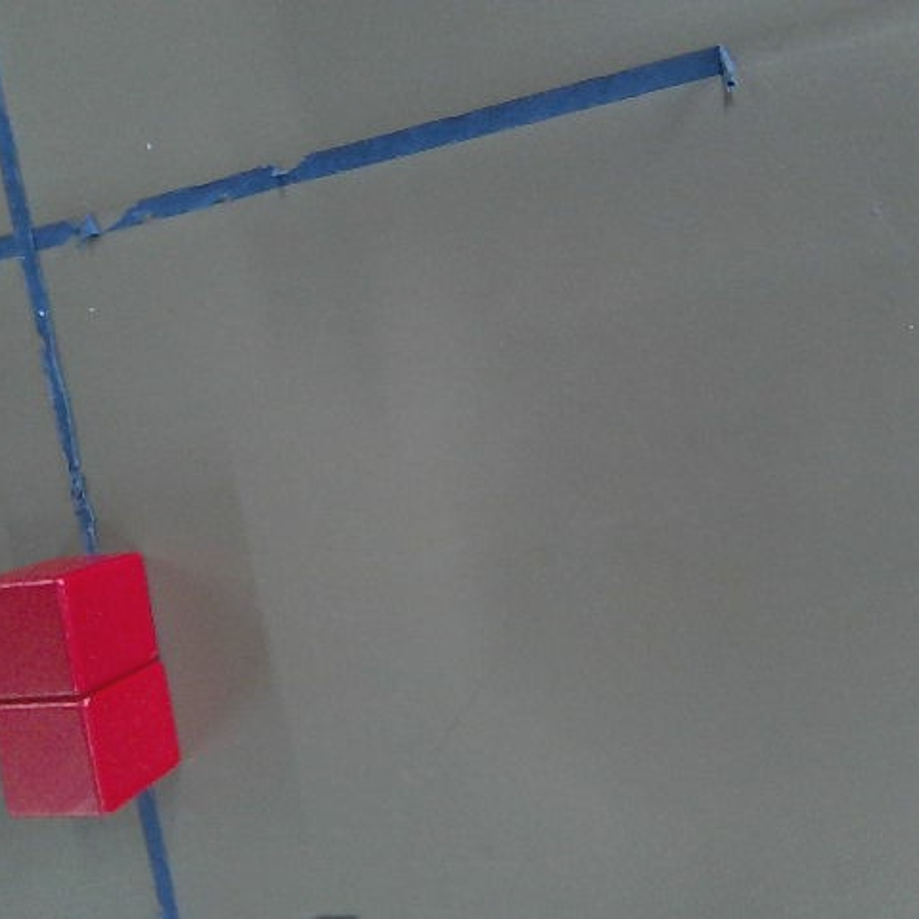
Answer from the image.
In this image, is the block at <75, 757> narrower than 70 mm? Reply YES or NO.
YES
